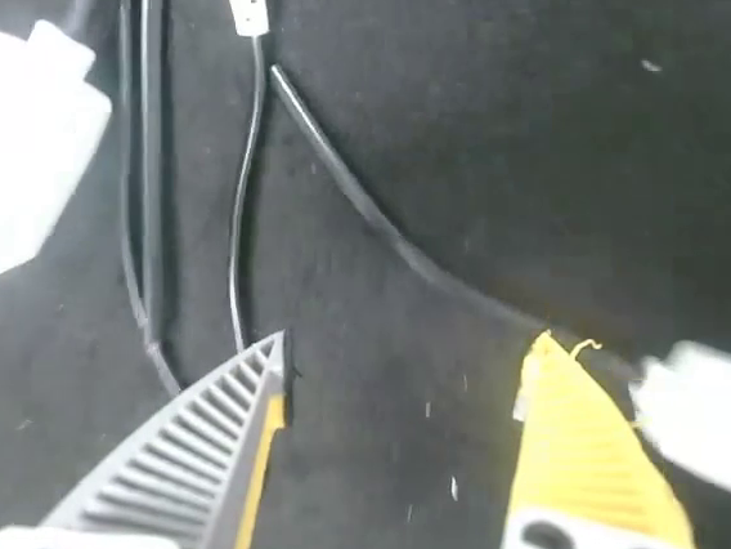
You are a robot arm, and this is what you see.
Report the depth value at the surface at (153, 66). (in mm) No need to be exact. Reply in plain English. Relative to the camera, the surface at (153, 66) sits at a depth of 143 mm.
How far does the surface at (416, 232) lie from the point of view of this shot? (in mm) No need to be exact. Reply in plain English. In camera coordinates, the surface at (416, 232) has a depth of 156 mm.
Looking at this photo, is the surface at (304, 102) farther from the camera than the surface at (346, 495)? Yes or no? no
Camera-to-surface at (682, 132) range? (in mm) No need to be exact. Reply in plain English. The surface at (682, 132) appears at a camera distance of 152 mm.
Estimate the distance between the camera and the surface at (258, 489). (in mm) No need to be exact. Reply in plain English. The camera sees the surface at (258, 489) at a depth of 101 mm.
